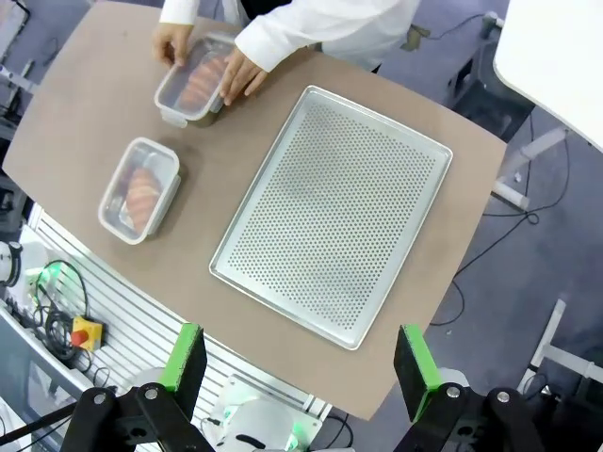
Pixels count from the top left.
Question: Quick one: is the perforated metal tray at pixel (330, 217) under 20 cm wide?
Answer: No

